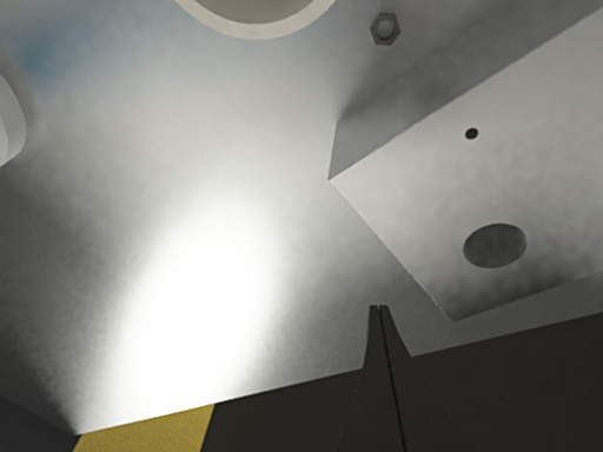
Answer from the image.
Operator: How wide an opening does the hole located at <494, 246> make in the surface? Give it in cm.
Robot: approx. 2.9 centimetres
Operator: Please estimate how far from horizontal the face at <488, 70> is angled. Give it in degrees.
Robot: approx. 89°
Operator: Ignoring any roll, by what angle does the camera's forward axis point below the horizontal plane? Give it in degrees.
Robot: approx. 51°
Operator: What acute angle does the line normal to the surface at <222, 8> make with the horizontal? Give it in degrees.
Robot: approx. 0°
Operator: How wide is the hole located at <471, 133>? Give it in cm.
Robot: approx. 0.5 centimetres
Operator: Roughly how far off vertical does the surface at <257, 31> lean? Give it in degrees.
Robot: approx. 88°
